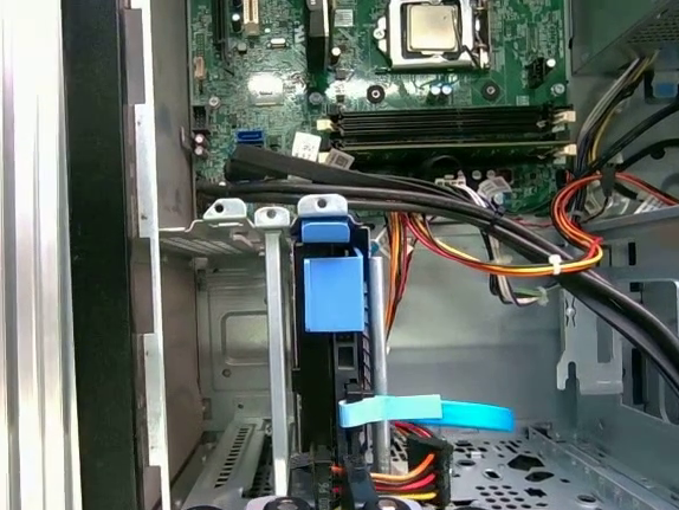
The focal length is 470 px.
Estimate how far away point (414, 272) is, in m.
0.322
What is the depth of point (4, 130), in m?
0.324
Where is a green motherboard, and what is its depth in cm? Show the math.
Pixel: (254, 83)
Endpoints: (192, 89), (566, 89)
Size in pixels = 566 - 192 = 374 px
Actual size: about 24.3 cm
Distance from the camera = focal length * actual size / size in pixels = 470 * 24.3 / 374 = 30.5 cm
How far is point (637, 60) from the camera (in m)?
0.290
